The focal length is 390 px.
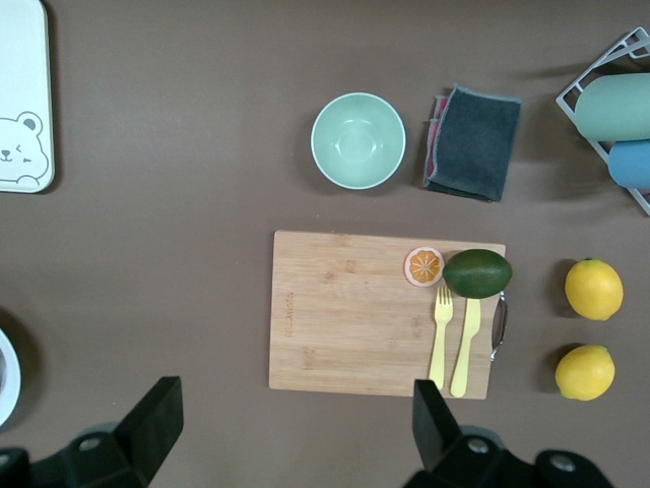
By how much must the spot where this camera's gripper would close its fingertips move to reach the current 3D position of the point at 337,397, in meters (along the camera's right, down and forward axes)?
(0.026, 0.173, 0.439)

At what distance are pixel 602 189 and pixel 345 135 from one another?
0.378m

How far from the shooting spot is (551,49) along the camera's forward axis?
534mm

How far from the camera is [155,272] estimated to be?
579 millimetres

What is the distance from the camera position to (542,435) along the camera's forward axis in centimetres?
61.2

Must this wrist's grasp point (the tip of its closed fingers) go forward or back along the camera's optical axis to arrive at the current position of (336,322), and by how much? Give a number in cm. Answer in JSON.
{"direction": "forward", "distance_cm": 40.9}

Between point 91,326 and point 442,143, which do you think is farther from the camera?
point 91,326

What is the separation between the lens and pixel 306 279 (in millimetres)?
565

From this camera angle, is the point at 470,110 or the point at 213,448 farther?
the point at 213,448

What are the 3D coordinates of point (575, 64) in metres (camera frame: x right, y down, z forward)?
(0.342, -0.249, 0.536)

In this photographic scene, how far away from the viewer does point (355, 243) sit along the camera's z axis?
55.7cm

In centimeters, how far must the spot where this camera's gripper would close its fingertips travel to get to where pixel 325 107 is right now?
40.4

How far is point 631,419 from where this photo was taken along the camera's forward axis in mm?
608

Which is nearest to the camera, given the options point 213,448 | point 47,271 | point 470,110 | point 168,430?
point 168,430

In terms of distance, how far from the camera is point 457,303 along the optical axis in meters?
0.565

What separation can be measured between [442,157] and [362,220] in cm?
13.9

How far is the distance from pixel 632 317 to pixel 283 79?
0.620 m

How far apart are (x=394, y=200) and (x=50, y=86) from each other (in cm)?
50.7

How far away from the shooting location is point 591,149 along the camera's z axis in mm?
552

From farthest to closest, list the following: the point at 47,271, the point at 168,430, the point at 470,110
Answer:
the point at 47,271 → the point at 470,110 → the point at 168,430

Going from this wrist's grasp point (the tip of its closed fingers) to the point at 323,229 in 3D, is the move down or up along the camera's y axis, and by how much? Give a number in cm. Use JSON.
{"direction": "up", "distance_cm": 8.3}

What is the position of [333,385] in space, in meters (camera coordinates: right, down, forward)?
(0.009, 0.210, 0.588)

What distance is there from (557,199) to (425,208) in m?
0.191

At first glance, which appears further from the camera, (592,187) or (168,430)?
(592,187)

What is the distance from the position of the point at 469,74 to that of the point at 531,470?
1.793ft

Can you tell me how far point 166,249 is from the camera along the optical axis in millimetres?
574

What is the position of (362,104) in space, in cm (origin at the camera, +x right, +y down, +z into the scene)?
(4.5, -18.3, 50.8)
